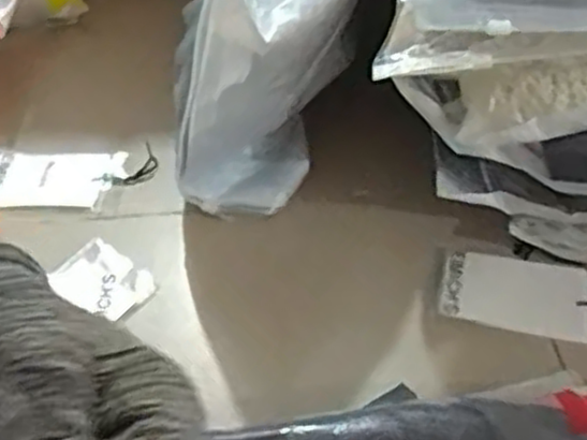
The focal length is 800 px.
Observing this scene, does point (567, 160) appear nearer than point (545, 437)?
No

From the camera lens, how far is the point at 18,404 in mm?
201

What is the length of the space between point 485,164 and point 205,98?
0.207 meters

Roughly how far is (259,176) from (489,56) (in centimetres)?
23.0

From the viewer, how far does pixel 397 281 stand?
61.6cm

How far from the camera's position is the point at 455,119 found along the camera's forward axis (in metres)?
0.599

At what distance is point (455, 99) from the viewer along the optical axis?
58.5cm

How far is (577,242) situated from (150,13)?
58.7 centimetres

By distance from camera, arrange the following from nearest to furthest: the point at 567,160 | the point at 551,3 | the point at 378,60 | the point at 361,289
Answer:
the point at 551,3, the point at 378,60, the point at 567,160, the point at 361,289

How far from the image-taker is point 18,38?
869 mm

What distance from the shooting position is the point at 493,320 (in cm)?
59.2

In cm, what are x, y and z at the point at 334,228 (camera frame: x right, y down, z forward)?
(3.3, 0.6, 66.5)

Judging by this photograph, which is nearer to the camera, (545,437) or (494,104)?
(545,437)

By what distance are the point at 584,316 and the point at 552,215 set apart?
0.256 feet

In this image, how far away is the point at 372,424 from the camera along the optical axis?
0.479 metres

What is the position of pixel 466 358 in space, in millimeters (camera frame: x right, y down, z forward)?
(118, 94, 563)

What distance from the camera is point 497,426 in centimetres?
48.5

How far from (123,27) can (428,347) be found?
23.01 inches

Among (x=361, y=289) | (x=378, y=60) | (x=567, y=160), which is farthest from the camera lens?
(x=361, y=289)

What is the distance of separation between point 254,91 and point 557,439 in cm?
29.2

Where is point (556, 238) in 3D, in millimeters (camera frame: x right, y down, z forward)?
(200, 13, 623)

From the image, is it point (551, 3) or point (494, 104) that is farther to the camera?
point (494, 104)

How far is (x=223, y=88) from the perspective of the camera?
526 mm
